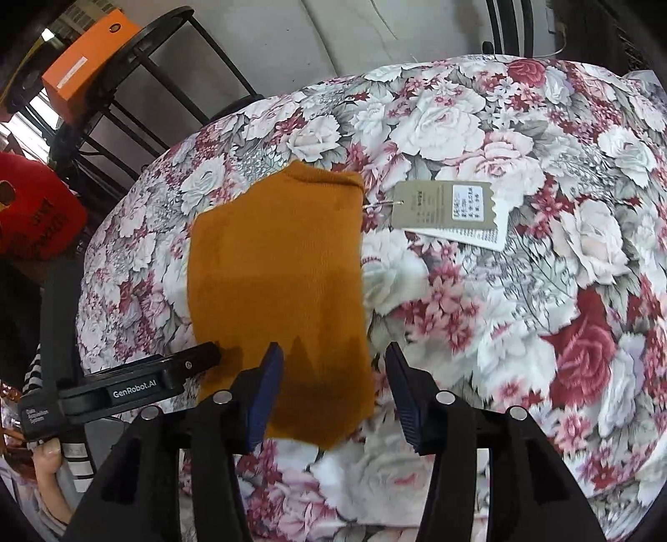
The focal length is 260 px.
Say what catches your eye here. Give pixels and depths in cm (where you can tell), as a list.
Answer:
- striped sleeve [33,374]
- orange box [90,54]
- black metal stand [166,81]
- tablecloth [542,292]: 13.8 cm

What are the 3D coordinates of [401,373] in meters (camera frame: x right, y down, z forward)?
(0.026, 0.036, 0.095)

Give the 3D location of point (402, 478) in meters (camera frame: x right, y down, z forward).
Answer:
(0.042, 0.122, 0.123)

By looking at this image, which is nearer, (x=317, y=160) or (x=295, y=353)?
(x=295, y=353)

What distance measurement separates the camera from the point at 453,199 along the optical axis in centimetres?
18.6

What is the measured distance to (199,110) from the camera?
0.449 metres

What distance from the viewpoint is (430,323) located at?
0.577ft

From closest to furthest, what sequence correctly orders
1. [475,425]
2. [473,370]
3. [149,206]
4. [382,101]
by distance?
[475,425], [473,370], [382,101], [149,206]

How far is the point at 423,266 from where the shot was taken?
0.617ft

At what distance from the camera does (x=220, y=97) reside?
66.4cm

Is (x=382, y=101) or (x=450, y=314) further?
(x=382, y=101)

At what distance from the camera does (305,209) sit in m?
0.204

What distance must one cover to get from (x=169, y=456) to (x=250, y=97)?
0.889 meters

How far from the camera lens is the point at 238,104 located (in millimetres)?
658

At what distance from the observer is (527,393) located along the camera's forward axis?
0.116m

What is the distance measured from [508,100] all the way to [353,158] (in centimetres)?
18.9

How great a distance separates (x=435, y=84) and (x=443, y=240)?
0.191 meters

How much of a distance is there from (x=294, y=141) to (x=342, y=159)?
7.6cm
